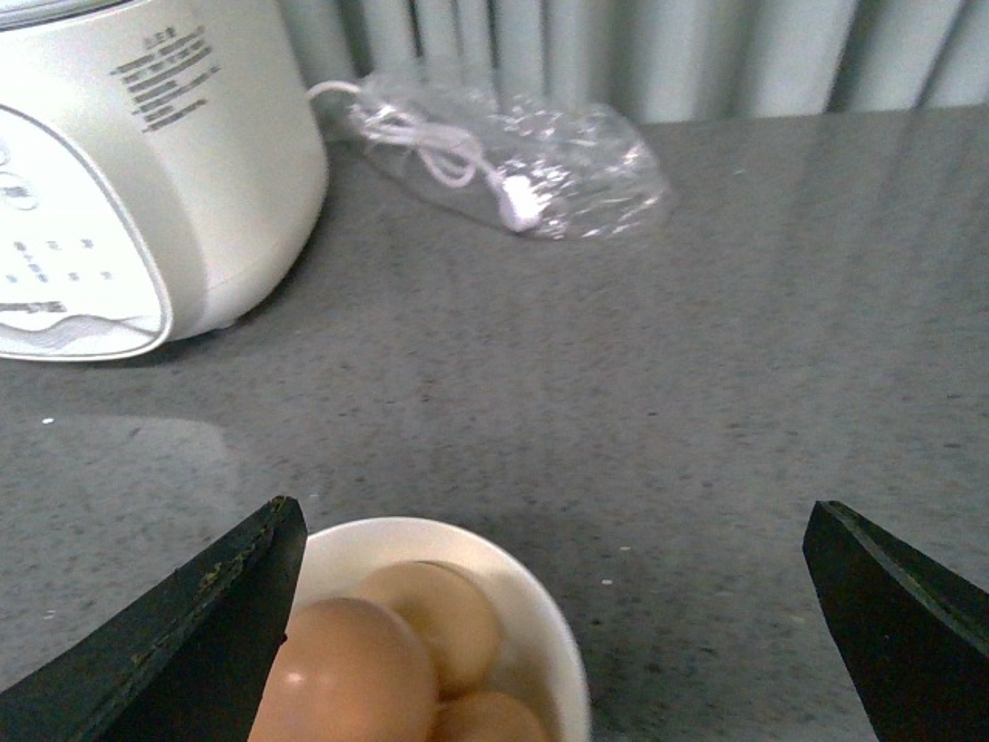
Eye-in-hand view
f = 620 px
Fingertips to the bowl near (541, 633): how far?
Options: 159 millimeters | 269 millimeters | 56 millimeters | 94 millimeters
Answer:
94 millimeters
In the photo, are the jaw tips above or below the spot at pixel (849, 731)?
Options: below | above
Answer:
above
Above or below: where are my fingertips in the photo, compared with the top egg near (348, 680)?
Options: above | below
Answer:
above
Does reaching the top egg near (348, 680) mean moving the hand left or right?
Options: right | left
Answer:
left
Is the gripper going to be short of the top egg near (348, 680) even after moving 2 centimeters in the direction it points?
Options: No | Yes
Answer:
No
